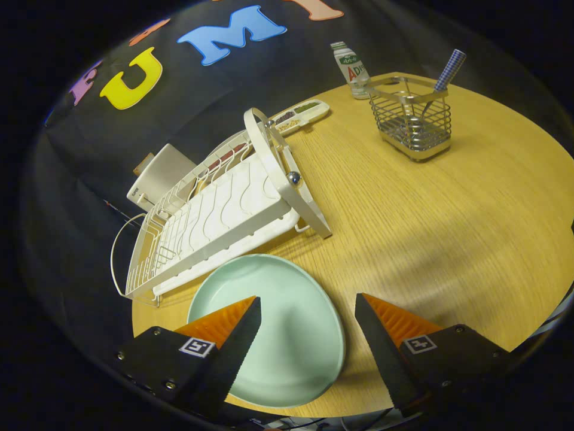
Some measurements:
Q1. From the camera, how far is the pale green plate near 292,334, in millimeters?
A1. Approximately 147 mm.

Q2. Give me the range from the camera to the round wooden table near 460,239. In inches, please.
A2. 5 in.

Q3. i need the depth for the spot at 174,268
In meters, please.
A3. 0.22 m.

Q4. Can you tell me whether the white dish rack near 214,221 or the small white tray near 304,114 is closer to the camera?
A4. The nearer one is the white dish rack.

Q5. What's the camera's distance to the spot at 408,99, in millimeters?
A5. 134 mm.

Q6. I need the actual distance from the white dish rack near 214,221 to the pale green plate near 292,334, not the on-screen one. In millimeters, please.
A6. It comes to 255 mm.

